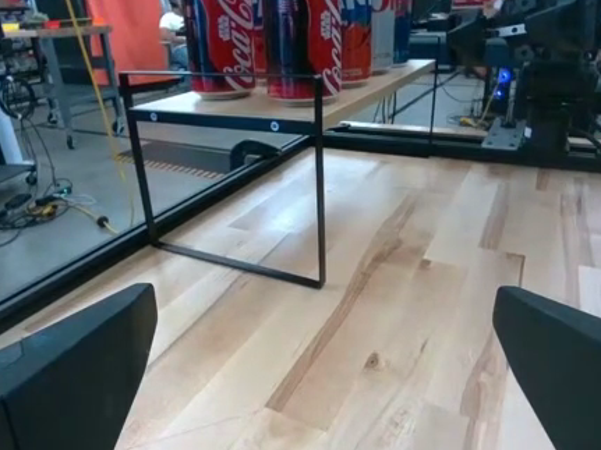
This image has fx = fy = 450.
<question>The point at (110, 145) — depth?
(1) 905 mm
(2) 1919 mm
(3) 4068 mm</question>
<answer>(3)</answer>
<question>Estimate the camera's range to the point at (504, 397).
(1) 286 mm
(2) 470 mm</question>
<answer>(1)</answer>
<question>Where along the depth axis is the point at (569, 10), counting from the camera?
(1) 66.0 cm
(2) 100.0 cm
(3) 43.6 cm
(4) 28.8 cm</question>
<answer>(3)</answer>
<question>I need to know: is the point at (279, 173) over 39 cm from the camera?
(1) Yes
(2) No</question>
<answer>(1)</answer>
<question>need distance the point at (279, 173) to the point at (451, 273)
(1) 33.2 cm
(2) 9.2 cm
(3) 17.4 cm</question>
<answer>(1)</answer>
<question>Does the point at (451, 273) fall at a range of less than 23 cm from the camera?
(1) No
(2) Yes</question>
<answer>(1)</answer>
